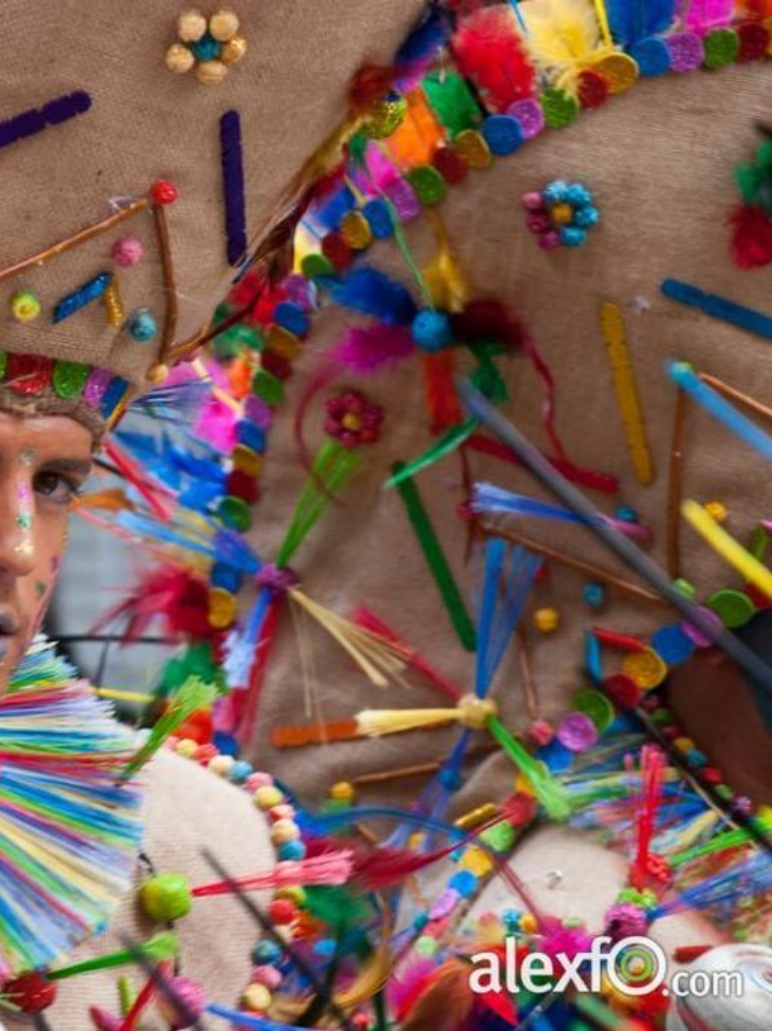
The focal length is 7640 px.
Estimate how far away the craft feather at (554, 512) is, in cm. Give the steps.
Endpoints: (469, 501), (648, 532)
True span ≈ 9.8 cm
Span in the image = √((648 − 469)² + (532 − 501)²) = 182 px
Depth = focal length × true span / span in the image = 7640 × 9.8 / 182 = 411.4 cm
